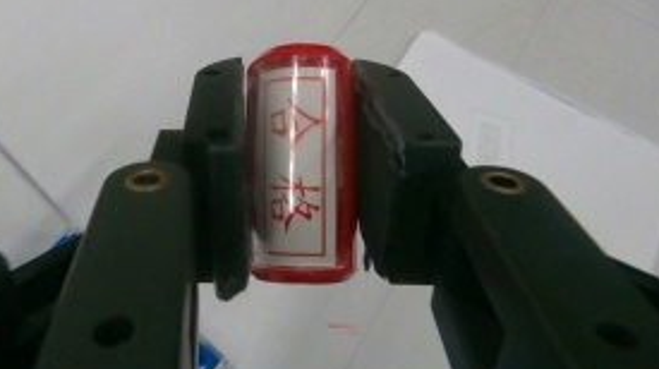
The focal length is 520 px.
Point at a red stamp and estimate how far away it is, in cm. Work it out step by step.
Position in the image: (300, 176)
Edges: (301, 44), (301, 281)
Size in pixels = 281 - 44 = 237 px
Actual size: about 4.7 cm
Depth = focal length * actual size / size in pixels = 520 * 4.7 / 237 = 10.3 cm
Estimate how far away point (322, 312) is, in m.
0.224
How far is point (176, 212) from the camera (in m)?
0.073
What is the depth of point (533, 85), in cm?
28.3
